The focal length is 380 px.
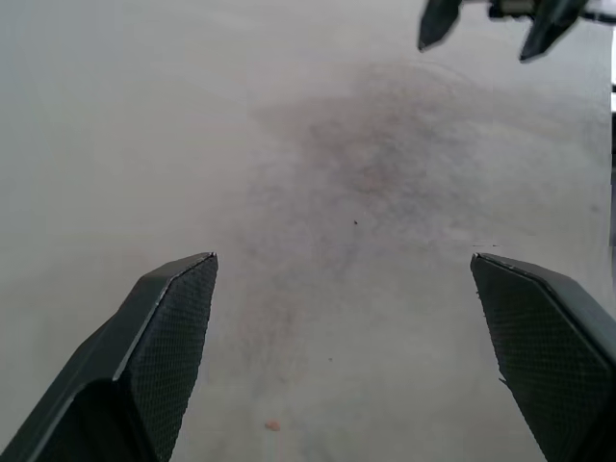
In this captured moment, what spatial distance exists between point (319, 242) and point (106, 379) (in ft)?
0.647

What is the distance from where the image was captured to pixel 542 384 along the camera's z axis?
2.82 inches

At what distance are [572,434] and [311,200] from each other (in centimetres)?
21.9

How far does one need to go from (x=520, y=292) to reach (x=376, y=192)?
0.207 meters

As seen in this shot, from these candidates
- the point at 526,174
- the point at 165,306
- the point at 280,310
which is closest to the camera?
the point at 165,306

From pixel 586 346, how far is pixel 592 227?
10.50 inches

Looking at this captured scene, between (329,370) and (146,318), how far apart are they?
0.484 ft

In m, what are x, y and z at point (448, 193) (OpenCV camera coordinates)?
(0.105, -0.028, 0.288)

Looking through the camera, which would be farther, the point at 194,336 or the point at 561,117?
the point at 561,117

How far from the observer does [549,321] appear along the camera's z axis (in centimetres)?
7.0

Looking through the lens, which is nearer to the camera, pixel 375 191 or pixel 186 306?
pixel 186 306

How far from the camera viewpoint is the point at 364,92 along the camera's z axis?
1.187 feet

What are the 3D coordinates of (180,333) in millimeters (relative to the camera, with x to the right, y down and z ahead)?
(-26, 21, 77)

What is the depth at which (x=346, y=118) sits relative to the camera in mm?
335

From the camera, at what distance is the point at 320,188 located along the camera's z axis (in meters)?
0.280

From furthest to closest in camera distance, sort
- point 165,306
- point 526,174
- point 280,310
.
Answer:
point 526,174, point 280,310, point 165,306

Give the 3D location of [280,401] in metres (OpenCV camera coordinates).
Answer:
(-0.014, 0.084, 0.185)

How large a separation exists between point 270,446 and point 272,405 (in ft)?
0.058

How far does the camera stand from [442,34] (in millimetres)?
223

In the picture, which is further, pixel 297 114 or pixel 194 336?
pixel 297 114

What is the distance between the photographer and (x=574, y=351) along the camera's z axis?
63mm

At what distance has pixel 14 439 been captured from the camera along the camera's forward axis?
0.174 feet

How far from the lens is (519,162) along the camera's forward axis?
31.6 cm
